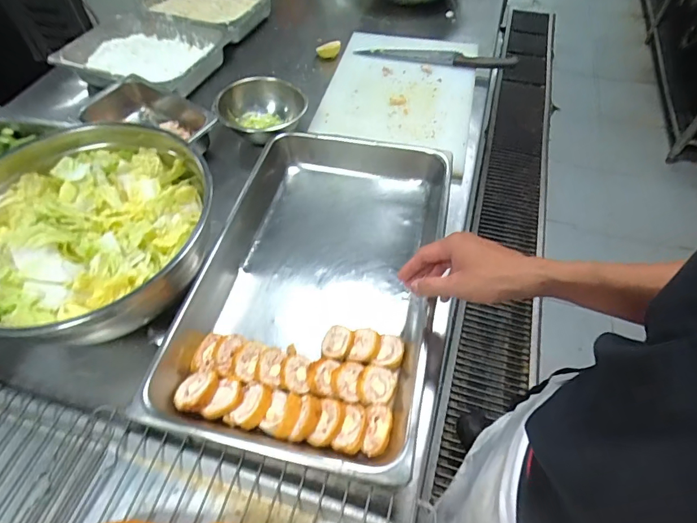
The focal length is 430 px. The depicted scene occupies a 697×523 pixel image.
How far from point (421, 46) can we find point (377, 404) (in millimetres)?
901

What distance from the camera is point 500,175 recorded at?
86.23 inches

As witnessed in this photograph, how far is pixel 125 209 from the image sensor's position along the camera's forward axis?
0.608 metres

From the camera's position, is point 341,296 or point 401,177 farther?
point 341,296

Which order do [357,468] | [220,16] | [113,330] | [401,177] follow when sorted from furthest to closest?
[220,16] → [401,177] → [113,330] → [357,468]

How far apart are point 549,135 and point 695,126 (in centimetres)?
66.5

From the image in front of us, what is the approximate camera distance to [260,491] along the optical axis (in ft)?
1.555

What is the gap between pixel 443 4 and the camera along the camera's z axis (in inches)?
49.15

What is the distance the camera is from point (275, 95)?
864 mm

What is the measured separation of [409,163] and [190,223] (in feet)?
1.250

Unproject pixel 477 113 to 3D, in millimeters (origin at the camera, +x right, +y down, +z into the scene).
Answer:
(284, -326, 943)

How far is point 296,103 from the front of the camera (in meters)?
0.863

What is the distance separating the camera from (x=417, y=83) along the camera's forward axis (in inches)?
38.15

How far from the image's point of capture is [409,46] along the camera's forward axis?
1066mm

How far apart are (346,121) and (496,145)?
1.762m

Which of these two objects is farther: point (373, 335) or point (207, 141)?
point (207, 141)

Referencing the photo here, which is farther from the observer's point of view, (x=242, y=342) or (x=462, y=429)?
(x=462, y=429)

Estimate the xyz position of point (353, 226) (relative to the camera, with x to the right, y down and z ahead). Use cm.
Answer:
(0.8, -6.0, 73.6)

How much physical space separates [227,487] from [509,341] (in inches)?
53.77

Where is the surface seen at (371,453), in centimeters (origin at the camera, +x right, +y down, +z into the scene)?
(2.6, 21.9, 49.2)

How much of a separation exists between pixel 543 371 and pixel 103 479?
1456 mm

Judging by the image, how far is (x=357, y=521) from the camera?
0.449 m

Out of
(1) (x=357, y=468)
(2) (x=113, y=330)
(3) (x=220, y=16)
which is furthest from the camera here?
(3) (x=220, y=16)
